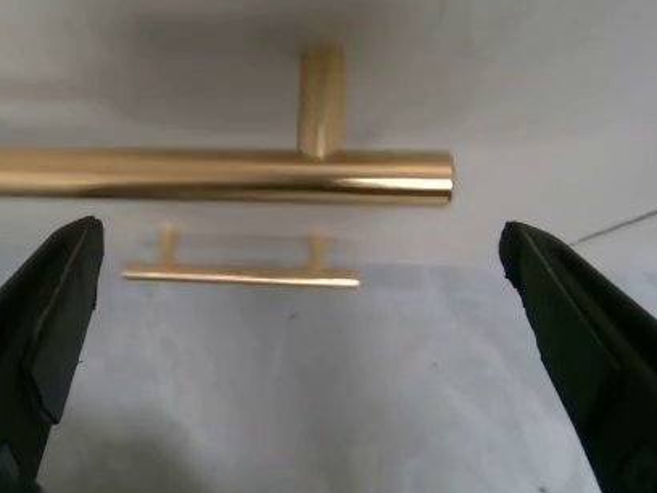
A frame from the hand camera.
the spot at pixel column 475, row 371 further than 0.2 meters from cam
Write 1 for yes and 0 for no. -> 1
the spot at pixel column 545, row 453 further than 0.7 meters from cam
Write 1 for yes and 0 for no. -> 0
the spot at pixel column 89, row 461 further than 0.62 meters from cam
Write 1 for yes and 0 for no. -> 0
the spot at pixel column 322, row 173 further than 0.065 meters from cam
Write 1 for yes and 0 for no. -> 1
the spot at pixel column 280, row 403 further than 0.25 meters from cam
Write 1 for yes and 0 for no. -> 1
the spot at pixel column 469, row 387 further than 0.24 meters from cam
Write 1 for yes and 0 for no. -> 1
